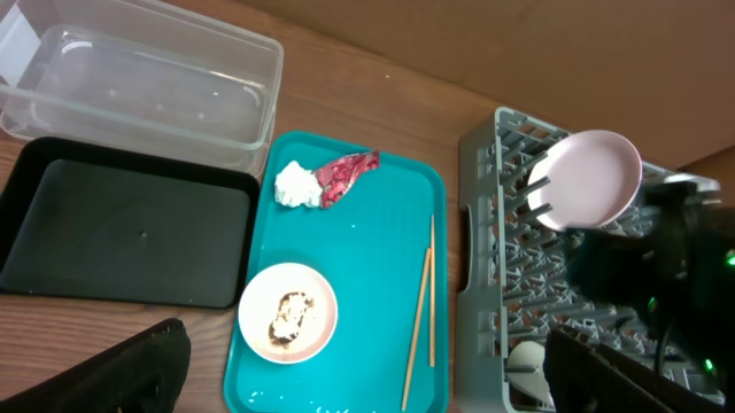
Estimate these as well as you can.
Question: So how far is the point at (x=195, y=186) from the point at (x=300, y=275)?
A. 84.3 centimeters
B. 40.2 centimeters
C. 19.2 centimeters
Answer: C. 19.2 centimeters

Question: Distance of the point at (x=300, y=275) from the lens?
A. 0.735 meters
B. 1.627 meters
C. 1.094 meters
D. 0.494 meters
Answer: D. 0.494 meters

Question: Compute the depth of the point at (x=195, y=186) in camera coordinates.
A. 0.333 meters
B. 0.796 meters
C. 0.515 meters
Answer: C. 0.515 meters

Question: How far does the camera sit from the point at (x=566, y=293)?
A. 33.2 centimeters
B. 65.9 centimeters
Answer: B. 65.9 centimeters

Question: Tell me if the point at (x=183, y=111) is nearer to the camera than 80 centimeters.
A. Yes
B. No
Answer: A. Yes

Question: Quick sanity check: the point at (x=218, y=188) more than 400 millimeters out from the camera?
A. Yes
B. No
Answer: A. Yes

